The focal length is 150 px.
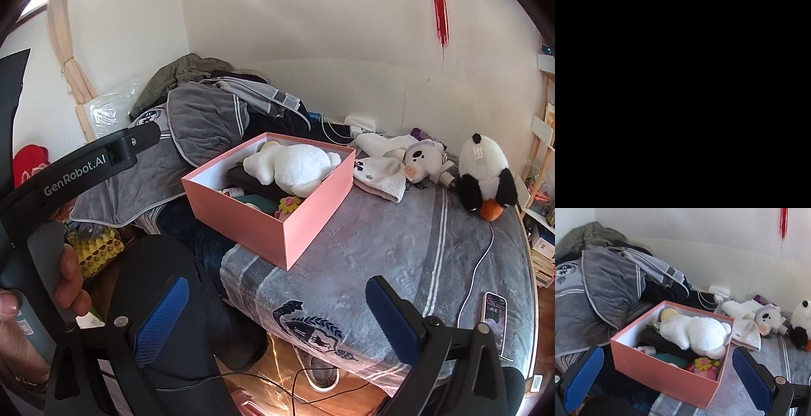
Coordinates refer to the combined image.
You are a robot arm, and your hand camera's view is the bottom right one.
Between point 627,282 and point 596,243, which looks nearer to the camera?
point 627,282

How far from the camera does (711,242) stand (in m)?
0.958

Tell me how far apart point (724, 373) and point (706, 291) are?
700 mm

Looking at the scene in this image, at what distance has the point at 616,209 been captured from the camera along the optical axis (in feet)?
3.510

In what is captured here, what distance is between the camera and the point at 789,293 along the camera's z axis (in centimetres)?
89.3

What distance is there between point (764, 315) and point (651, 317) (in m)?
0.549

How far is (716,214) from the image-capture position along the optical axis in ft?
2.807

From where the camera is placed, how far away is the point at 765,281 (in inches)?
36.72

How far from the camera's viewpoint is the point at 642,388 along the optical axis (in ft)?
1.298

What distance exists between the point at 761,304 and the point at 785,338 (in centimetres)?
35.1

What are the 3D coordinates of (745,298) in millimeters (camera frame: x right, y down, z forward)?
(443, -89, 1037)

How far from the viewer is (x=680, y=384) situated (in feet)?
1.130

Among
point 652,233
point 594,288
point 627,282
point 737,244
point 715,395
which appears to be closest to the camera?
point 715,395

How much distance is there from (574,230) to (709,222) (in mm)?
1087

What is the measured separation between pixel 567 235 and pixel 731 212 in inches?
48.76

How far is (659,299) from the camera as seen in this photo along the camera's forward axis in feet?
2.664

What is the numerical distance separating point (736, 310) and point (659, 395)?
587 mm

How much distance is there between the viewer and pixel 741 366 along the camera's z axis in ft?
0.336

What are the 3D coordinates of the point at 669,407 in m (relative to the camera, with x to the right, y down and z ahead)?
(-0.028, 0.252, 0.353)

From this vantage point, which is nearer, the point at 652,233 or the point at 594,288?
the point at 594,288

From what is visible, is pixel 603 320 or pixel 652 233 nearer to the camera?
pixel 603 320

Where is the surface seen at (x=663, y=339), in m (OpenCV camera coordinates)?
(-0.062, 0.088, 0.493)

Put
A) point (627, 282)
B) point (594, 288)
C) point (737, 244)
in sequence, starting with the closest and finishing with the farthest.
1. point (594, 288)
2. point (627, 282)
3. point (737, 244)
